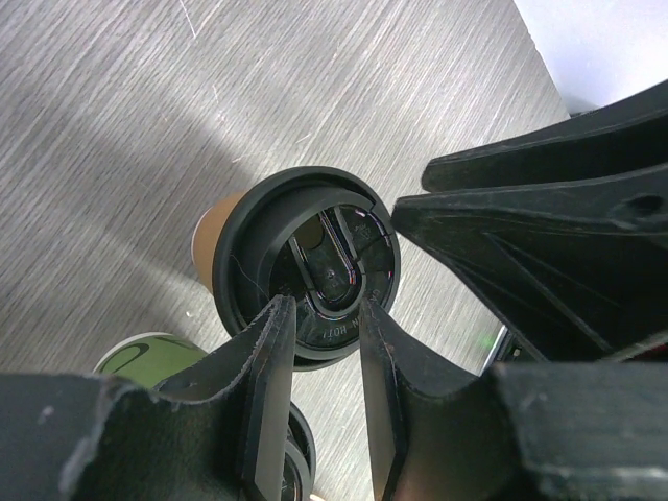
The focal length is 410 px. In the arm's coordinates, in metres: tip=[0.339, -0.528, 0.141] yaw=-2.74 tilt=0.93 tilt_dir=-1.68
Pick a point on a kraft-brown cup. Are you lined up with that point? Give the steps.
Kraft-brown cup: pixel (200, 249)
Where the gripper would land, going straight down: (306, 296)
Gap right in the picture ≈ -0.019 m
Gap up in the picture ≈ 0.014 m
Picture right, in the arm's axes = (cos(yaw), sin(yaw)) = (cos(-2.74), sin(-2.74)) = (-0.920, -0.391)
Picture up, in the arm's axes = (-sin(yaw), cos(yaw)) = (0.391, -0.920)
Move = gap right · picture right + gap up · picture up = -0.019 · (-0.920, -0.391) + 0.014 · (0.391, -0.920) = (0.023, -0.005) m
New position = tip + move = (0.339, -0.528) + (0.023, -0.005) = (0.362, -0.533) m
Length of the move = √(0.023² + (-0.005)²) = 0.024 m
Lined up (within 0.02 m)? 0.024 ≥ 0.02, so no
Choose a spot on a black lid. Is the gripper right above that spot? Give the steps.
Black lid: pixel (309, 237)
Where the gripper would land, going straight down: (306, 296)
Gap right in the picture ≈ 0.003 m
Gap up in the picture ≈ 0.023 m
Picture right, in the arm's axes = (cos(yaw), sin(yaw)) = (cos(-2.74), sin(-2.74)) = (-0.920, -0.391)
Picture up, in the arm's axes = (-sin(yaw), cos(yaw)) = (0.391, -0.920)
Move = gap right · picture right + gap up · picture up = 0.003 · (-0.920, -0.391) + 0.023 · (0.391, -0.920) = (0.006, -0.022) m
New position = tip + move = (0.339, -0.528) + (0.006, -0.022) = (0.345, -0.550) m
Length of the move = √(0.006² + (-0.022)²) = 0.023 m
Lined up (within 0.02 m)? 0.023 ≥ 0.02, so no
